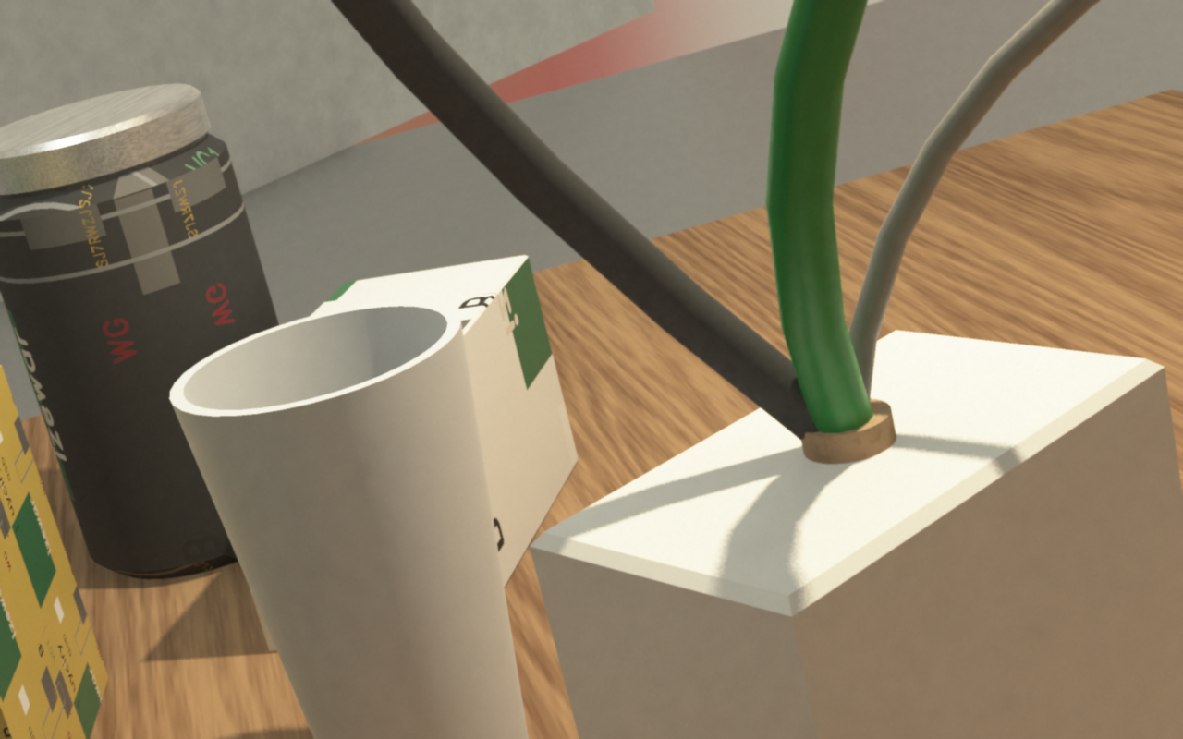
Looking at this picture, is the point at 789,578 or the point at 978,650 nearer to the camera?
the point at 789,578

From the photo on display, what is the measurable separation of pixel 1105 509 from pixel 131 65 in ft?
14.491

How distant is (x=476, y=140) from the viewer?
1.005ft

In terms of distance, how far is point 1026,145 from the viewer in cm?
88.6

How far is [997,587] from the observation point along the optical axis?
314 mm

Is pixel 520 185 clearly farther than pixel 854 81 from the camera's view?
No

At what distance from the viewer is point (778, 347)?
709mm

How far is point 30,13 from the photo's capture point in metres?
4.333

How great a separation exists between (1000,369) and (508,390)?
0.264 meters

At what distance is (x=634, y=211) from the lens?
3827mm

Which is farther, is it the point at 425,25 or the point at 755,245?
the point at 755,245

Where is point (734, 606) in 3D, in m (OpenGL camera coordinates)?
(0.021, -0.035, -0.292)

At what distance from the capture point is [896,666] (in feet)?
0.982

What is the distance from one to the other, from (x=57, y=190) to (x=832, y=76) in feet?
1.190

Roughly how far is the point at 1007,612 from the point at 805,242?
0.068m

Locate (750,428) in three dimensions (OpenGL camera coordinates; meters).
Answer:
(0.028, -0.010, -0.349)

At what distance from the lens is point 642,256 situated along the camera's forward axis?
31.7 cm

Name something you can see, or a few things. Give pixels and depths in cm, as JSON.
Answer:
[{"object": "jar", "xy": [128, 308], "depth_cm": 59.9}]
